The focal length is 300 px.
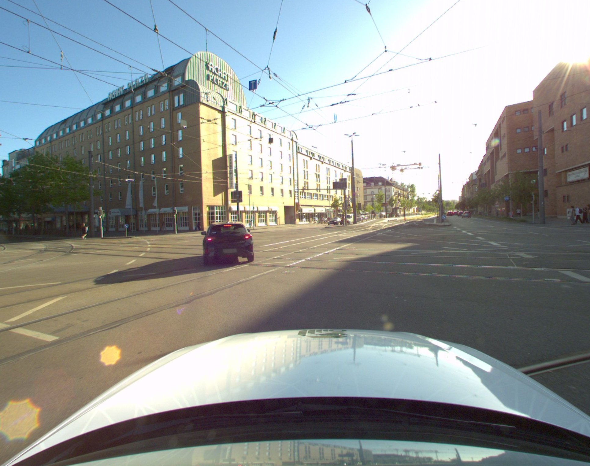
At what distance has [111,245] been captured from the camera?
17.1m

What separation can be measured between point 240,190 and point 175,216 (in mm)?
11866

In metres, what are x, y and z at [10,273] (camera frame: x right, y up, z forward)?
(-7.88, -1.08, 9.00)

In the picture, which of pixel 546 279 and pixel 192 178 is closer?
pixel 546 279

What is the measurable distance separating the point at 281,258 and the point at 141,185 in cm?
4297

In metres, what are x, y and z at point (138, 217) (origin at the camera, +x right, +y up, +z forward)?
(-28.27, 2.92, 56.22)

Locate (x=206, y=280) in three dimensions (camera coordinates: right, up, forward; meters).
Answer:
(-2.04, -1.08, 7.22)

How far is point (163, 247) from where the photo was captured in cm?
1558

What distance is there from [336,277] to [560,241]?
11357 mm

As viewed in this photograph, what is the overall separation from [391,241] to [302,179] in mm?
60788

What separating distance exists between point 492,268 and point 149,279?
27.6ft

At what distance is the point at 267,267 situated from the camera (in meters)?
8.71

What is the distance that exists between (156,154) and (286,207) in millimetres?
30225

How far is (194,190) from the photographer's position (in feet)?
152

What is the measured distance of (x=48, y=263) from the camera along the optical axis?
11.0 m

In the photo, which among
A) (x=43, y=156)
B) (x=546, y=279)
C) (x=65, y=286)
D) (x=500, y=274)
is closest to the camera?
(x=546, y=279)

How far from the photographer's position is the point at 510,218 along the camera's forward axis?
43.2 meters

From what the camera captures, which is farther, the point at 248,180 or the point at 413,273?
the point at 248,180

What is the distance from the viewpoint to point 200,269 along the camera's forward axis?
872 cm

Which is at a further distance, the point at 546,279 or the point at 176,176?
the point at 176,176

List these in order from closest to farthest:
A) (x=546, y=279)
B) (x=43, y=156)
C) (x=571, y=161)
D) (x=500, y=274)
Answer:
(x=546, y=279)
(x=500, y=274)
(x=571, y=161)
(x=43, y=156)

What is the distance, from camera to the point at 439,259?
8.75m

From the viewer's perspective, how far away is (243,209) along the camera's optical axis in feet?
176
